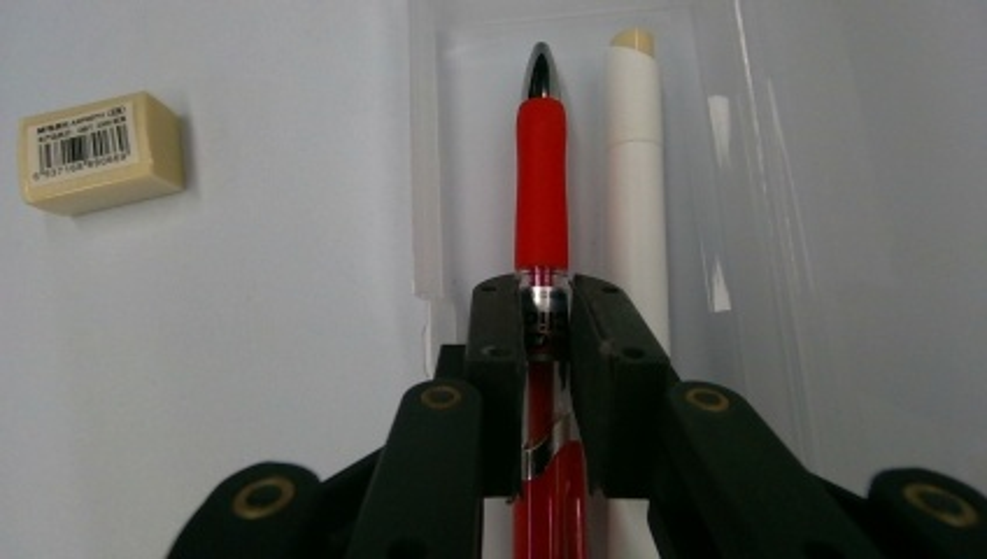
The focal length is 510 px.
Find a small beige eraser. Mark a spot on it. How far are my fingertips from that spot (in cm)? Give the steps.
Where the fingertips would meet: at (532, 308), depth ≈ 11.2 cm
Small beige eraser: at (101, 147), depth ≈ 12.0 cm
Forward = object depth - fingertip depth = 12.0 - 11.2 = 0.8 cm
Right of the fingertips ≈ -10.3 cm
Down from the fingertips ≈ -3.8 cm
Distance = sqrt(forward^2 + right^2 + down^2) = sqrt(0.8^2 + (-10.3)^2 + (-3.8)^2) = 11.0 cm
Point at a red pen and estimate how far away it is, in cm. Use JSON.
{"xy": [550, 506], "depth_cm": 8.3}
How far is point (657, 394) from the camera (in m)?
0.069
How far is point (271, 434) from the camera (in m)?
0.118
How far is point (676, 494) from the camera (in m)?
0.065
